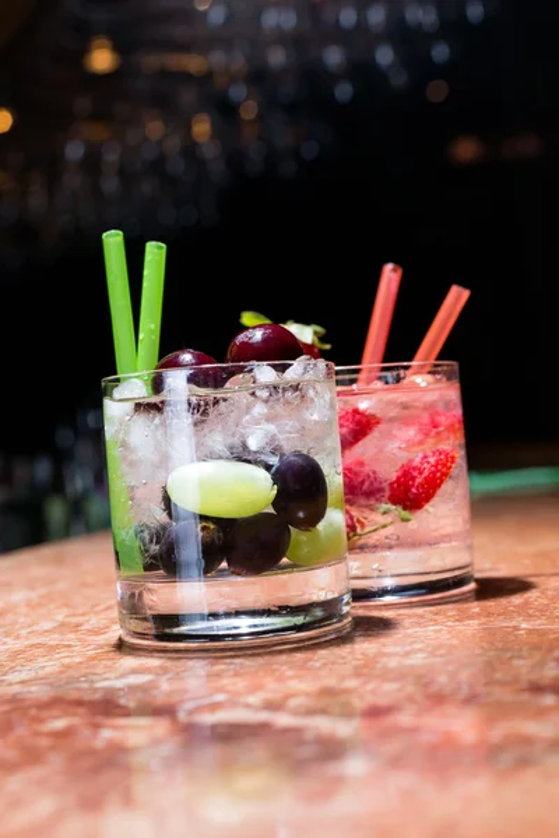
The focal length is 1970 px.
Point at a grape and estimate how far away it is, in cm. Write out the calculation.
Position in the image: (221, 488)
Edge pixels: (167, 485), (274, 492)
Apparent size = √((274 - 167)² + (492 - 485)²) = 107 px
Physical size ≈ 3.4 cm
Depth = focal length · physical size / apparent size = 1970 · 3.4 / 107 = 62.6 cm
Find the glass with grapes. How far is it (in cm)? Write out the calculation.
Position in the image: (228, 504)
Edge pixels: (211, 359), (239, 644)
Apparent size = √((239 - 211)² + (644 - 359)²) = 286 px
Physical size ≈ 9.3 cm
Depth = focal length · physical size / apparent size = 1970 · 9.3 / 286 = 64.1 cm
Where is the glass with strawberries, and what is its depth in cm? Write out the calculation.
Position in the image: (404, 481)
Edge pixels: (396, 363), (412, 601)
Apparent size = √((412 - 396)² + (601 - 363)²) = 239 px
Physical size ≈ 8.7 cm
Depth = focal length · physical size / apparent size = 1970 · 8.7 / 239 = 71.7 cm
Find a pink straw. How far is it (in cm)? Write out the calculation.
Position in the image: (380, 320)
Edge pixels: (364, 383), (393, 263)
Apparent size = √((393 - 364)² + (383 - 263)²) = 123 px
Physical size ≈ 4.7 cm
Depth = focal length · physical size / apparent size = 1970 · 4.7 / 123 = 75.3 cm
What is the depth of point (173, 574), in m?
0.635
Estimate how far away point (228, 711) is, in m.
0.557
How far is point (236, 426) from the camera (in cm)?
62.8
